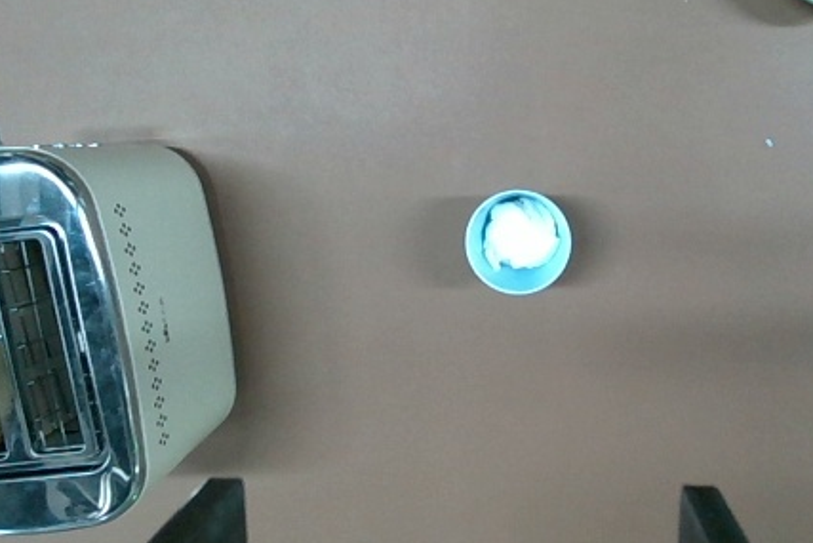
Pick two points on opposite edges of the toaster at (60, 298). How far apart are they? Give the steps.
Real size: about 25.3 cm
Opposite edges: (40, 145), (91, 525)
Size in the image = sqrt((91 - 40)^2 + (525 - 145)^2) = 383 px
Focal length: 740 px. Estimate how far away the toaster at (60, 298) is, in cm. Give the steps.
Distance = focal length * real size / size in the image = 740 * 25.3 / 383 = 48.9 cm
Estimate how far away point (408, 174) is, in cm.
61.8
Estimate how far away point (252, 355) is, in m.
0.644
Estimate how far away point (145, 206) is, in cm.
51.4
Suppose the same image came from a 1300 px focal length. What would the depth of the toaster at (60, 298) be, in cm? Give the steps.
Distance = focal length * real size / size in the image = 1300 * 25.3 / 383 = 85.9 cm
